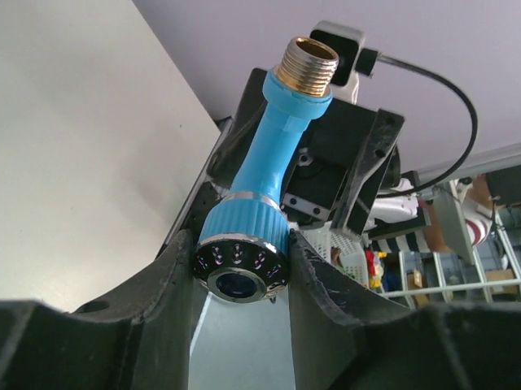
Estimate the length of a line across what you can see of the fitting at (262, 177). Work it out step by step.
True span ≈ 10.1 cm
Edges: (233, 300), (296, 38)
Span in pixels = sqrt((296 - 233)^2 + (300 - 38)^2) = 269 px
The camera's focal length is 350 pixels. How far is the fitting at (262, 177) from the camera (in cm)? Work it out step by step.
Depth = focal length * true span / span in pixels = 350 * 10.1 / 269 = 13.1 cm
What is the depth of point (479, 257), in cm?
392.3
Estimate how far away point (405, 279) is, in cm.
411.3
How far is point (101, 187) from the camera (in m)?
0.46
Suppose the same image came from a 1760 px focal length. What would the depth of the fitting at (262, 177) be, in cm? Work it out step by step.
Depth = focal length * true span / span in pixels = 1760 * 10.1 / 269 = 66.1 cm
